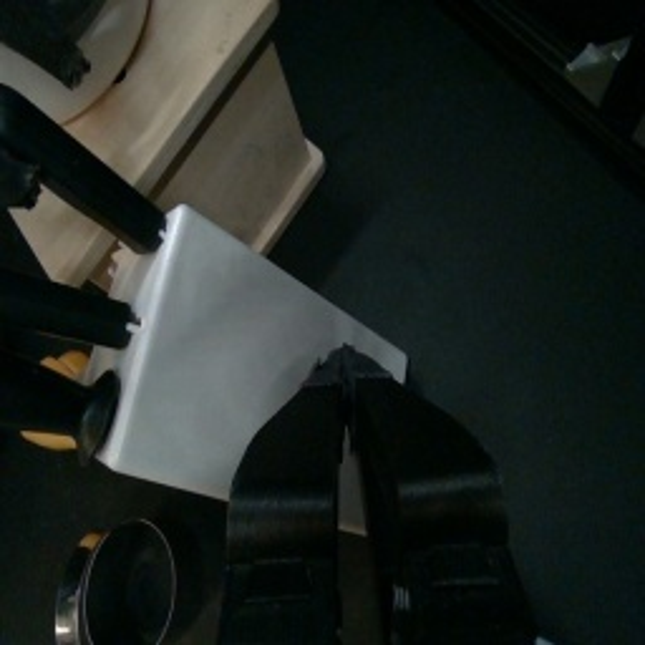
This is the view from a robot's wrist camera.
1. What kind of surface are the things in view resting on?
A dark, plain surface
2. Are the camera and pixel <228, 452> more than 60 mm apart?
Yep
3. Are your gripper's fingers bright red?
No, the gripper's fingers are black.
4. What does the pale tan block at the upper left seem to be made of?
It seems to be made of wood.
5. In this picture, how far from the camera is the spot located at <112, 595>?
The spot located at <112, 595> sits about 219 mm away.
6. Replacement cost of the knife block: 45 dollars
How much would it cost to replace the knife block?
45 dollars
